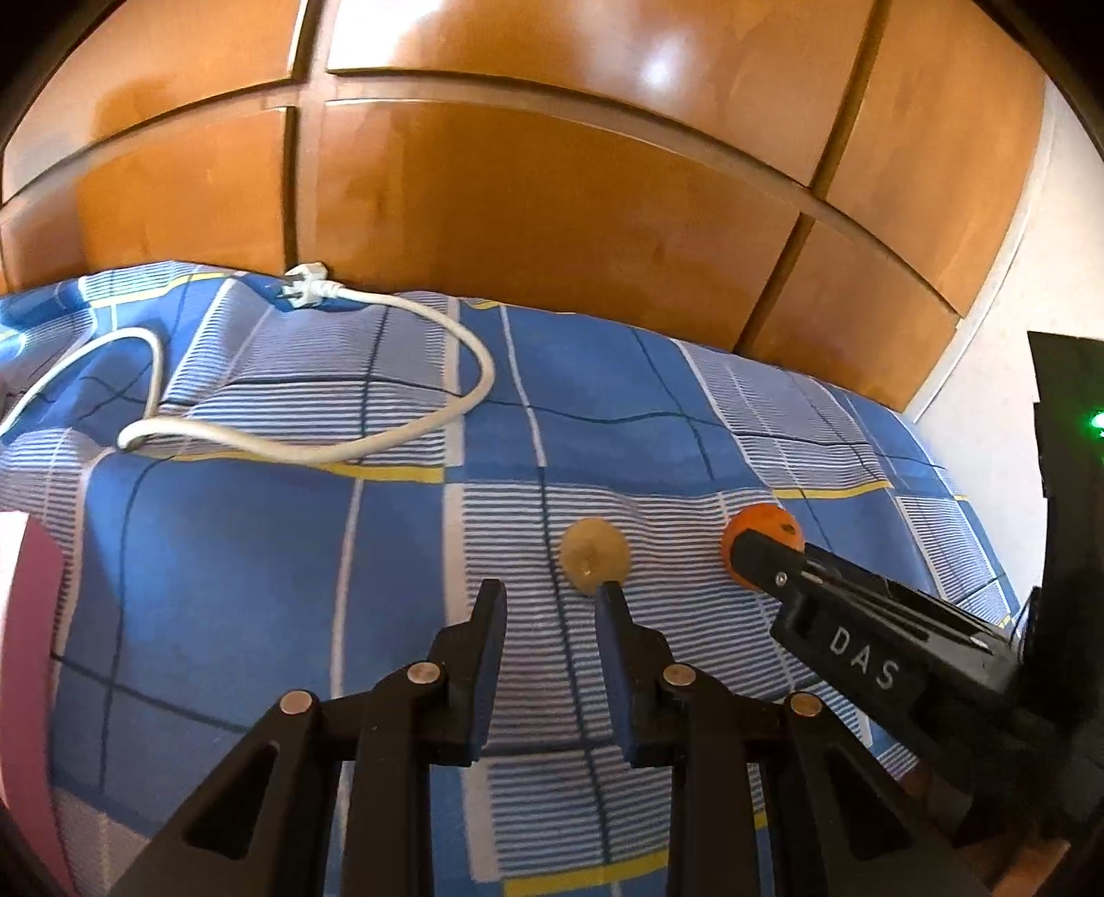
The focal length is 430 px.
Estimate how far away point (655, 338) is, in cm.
28.9
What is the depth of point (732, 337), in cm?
34.8
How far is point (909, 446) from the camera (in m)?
0.34
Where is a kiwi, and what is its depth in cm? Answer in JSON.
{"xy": [594, 556], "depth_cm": 14.6}
